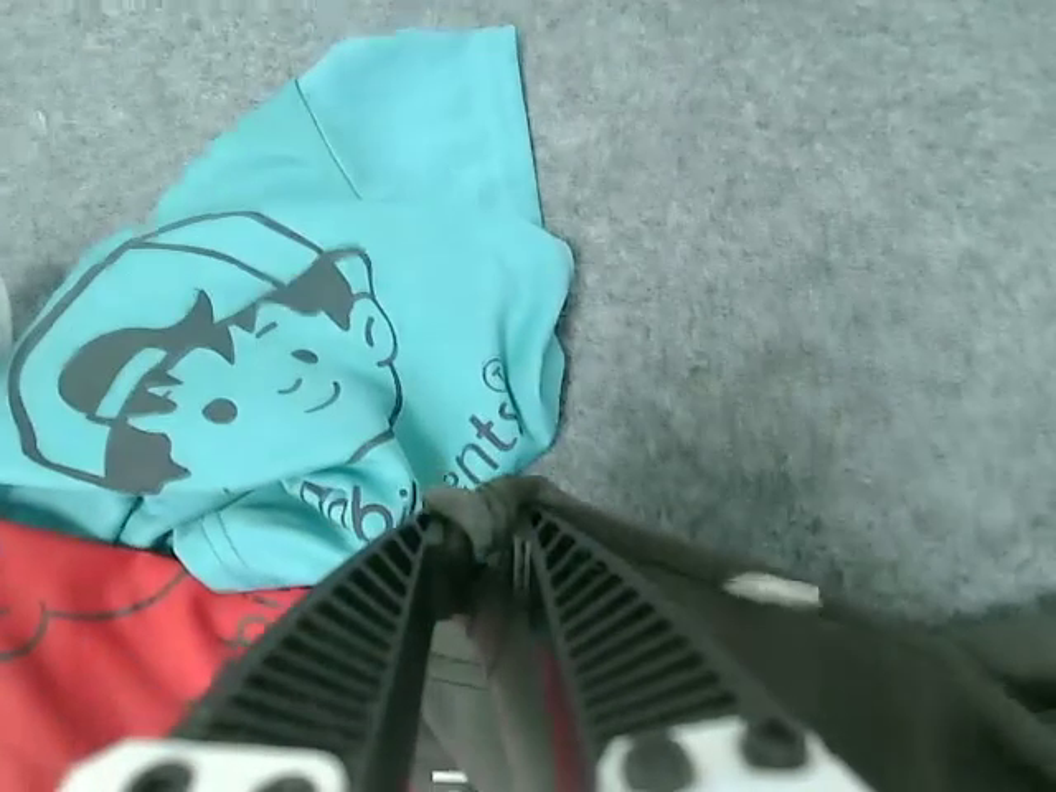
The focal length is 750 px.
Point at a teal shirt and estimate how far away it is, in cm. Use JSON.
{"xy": [282, 330], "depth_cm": 25.9}
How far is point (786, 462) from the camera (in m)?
0.271
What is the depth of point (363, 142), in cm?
29.9
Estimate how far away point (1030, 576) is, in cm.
26.4
